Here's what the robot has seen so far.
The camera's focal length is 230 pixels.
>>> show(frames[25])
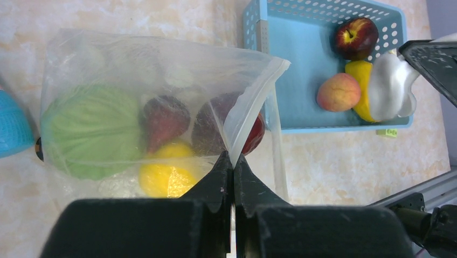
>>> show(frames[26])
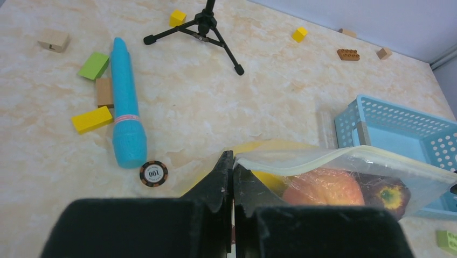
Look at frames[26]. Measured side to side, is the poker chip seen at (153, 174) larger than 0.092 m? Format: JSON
{"estimate": false}
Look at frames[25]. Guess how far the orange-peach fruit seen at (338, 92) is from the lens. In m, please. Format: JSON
{"estimate_m": 0.378}
